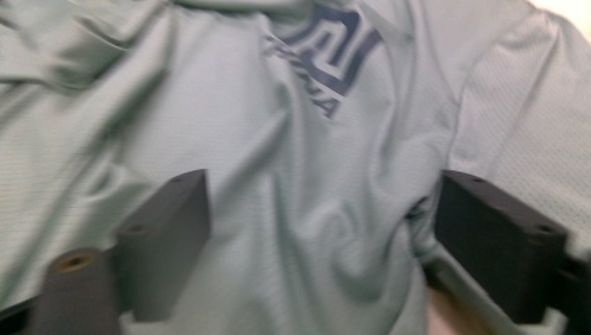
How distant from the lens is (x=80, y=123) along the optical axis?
0.503ft

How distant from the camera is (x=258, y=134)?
6.12 inches

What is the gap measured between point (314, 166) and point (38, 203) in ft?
0.405

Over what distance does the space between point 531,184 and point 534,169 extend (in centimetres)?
1.0

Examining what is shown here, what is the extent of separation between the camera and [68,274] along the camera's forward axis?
0.184 ft

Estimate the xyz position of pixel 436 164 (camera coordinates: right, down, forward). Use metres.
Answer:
(0.067, -0.002, 0.142)

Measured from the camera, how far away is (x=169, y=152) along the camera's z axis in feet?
0.494

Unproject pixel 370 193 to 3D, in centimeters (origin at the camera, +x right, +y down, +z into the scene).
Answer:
(3.4, 1.2, 13.9)

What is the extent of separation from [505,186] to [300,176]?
96 mm

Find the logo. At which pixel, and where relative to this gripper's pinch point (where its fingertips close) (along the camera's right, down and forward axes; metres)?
(335, 57), offset (0.017, -0.077, 0.084)

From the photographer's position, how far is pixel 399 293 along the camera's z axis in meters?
0.112

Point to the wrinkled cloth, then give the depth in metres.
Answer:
(300, 231), 0.127 metres

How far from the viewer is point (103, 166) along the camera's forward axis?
0.141m

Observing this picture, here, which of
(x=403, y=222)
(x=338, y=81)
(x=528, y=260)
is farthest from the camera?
(x=338, y=81)

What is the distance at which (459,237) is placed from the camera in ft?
0.279

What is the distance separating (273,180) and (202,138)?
45 mm

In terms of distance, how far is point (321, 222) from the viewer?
130mm

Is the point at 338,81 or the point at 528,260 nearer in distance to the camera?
the point at 528,260

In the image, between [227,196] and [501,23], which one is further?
[501,23]
